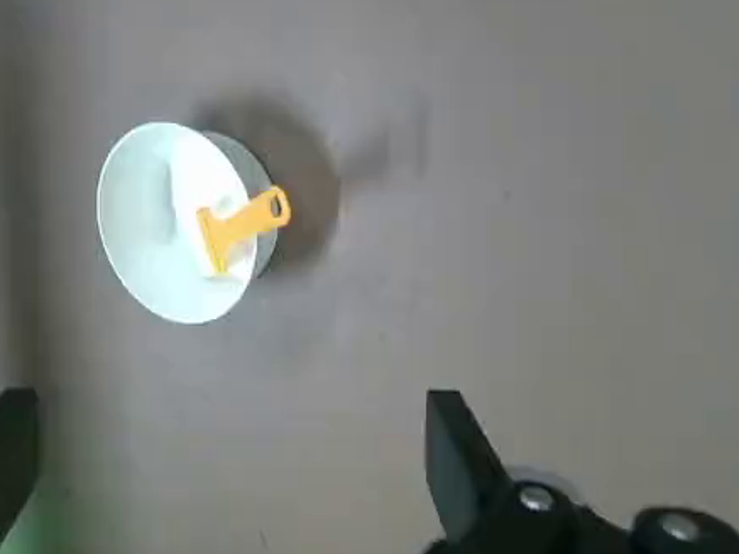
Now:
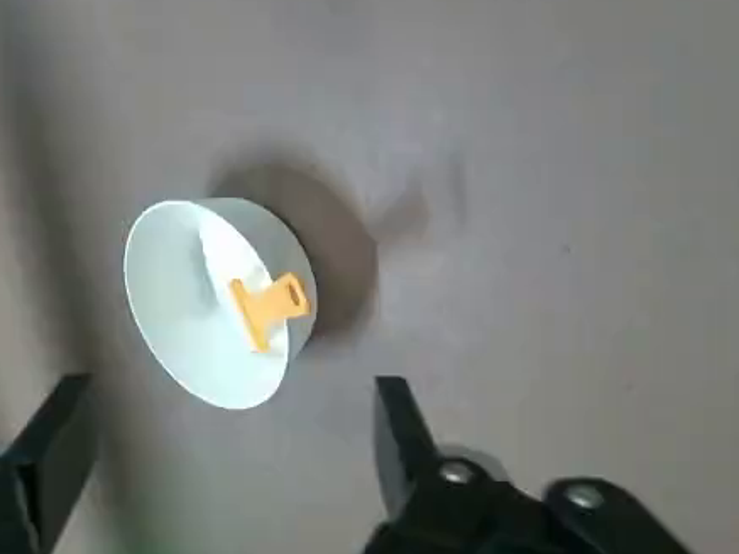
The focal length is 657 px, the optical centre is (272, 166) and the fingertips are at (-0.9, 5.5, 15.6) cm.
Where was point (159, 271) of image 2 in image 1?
[130, 197]
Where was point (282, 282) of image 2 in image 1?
[263, 196]
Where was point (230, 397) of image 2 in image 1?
[186, 313]
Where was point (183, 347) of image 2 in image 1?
[142, 268]
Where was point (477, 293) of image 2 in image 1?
[426, 231]
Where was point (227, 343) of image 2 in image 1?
[183, 271]
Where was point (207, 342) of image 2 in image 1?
[164, 267]
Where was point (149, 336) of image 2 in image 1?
[113, 255]
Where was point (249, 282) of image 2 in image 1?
[218, 209]
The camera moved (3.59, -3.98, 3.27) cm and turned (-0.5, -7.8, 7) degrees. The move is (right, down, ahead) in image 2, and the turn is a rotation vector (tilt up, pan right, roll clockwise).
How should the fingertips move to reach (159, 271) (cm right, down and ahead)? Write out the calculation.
Same point in image 1: (130, 197)
Lens distortion: small
With the camera's turn undone = (130, 197) rotated by (0.5, 7.8, -7) degrees = (226, 202)
Shift in y = 202 - 271 = -69 px
Pixels from centre = 202 - 166 = 36 px
Depth = (focal length * move down - pixels from centre * move ahead) / shift = (657 * (-3.98) - 36 * 3.27) / (-69) = (-2614.86 - 117.72) / (-69) = -2732.58 / (-69) = 39.6 cm
Right of the camera = (x - centre x) * depth / focal length = (159 - 272) * 39.6 / 657 = -6.8 cm
Down from the camera = (y - centre y) * depth / focal length = (271 - 166) * 39.6 / 657 = 6.3 cm
From the fingertips = (right, down, depth) - fingertips = (-6.8, 6.3, 39.6) - (-0.9, 5.5, 15.6) = (-5.9, 0.8, 24.0) cm
Is that point where the fingertips would close? no
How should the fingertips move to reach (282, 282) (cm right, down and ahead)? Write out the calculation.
Same point in image 1: (263, 196)
Lens distortion: small
With the camera's turn undone = (263, 196) rotated by (0.5, 7.8, -7) degrees = (356, 186)
Shift in y = 186 - 282 = -96 px
Pixels from centre = 186 - 166 = 20 px
Depth = (focal length * move down - pixels from centre * move ahead) / shift = (657 * (-3.98) - 20 * 3.27) / (-96) = (-2614.86 - 65.4) / (-96) = -2680.26 / (-96) = 27.9 cm
Right of the camera = (x - centre x) * depth / focal length = (282 - 272) * 27.9 / 657 = 0.4 cm
Down from the camera = (y - centre y) * depth / focal length = (282 - 166) * 27.9 / 657 = 4.9 cm
From the fingertips = (right, down, depth) - fingertips = (0.4, 4.9, 27.9) - (-0.9, 5.5, 15.6) = (1.3, -0.6, 12.3) cm
Is that point where the fingertips would close? no
